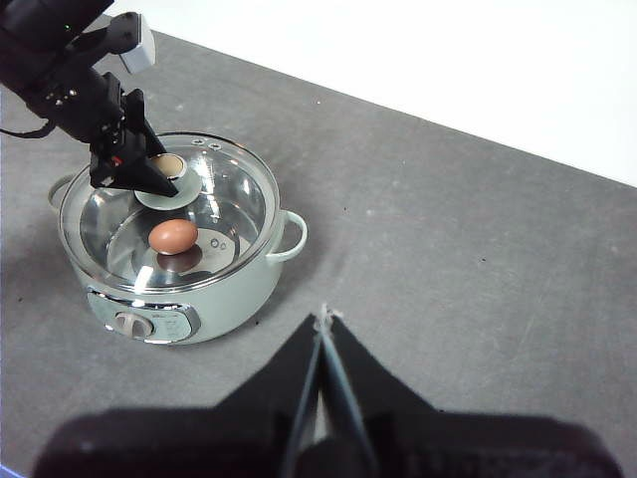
Q: I need to know: is the point at (338, 59) over 2000 mm from the camera? Answer yes or no.
A: No
Q: How far does the camera sit from the knob at (166, 164)?
A: 466 mm
Q: quick check: the egg at (172, 234) or the point at (362, 177) closer to cam?
A: The egg at (172, 234)
Q: Which sits further from the lens, the point at (413, 131) or the pot at (178, 269)?
A: The point at (413, 131)
Q: Distance from the egg at (172, 234) to the pot at (178, 269)?
A: 56 mm
Q: Which is at less depth: the point at (385, 28) or the point at (570, 364)?
A: The point at (570, 364)
Q: How far into the scene is the point at (227, 322), counting from the camera?
A: 513 mm
